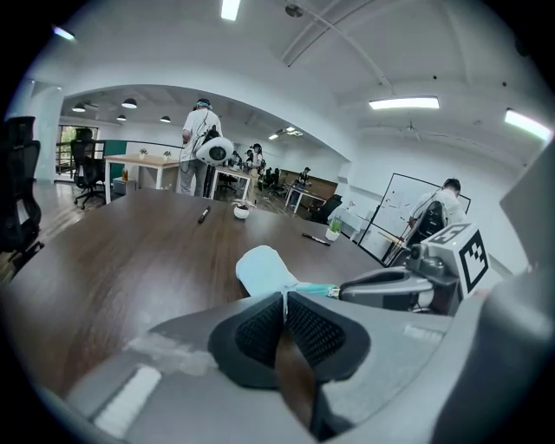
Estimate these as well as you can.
<question>Along the viewing direction, how far away is the spot at x=369, y=140? Round it.</question>
<answer>2.7m.</answer>
<question>Estimate depth: the spot at x=239, y=230. Round it.</question>
<answer>0.4m.</answer>
<question>Checking: how far is the spot at x=286, y=106 from my camera right now? Round it.</question>
<answer>2.1m.</answer>
<question>So how much further back is the spot at x=233, y=127 than the spot at x=292, y=232, then? Round it.</question>
<answer>3.6m.</answer>
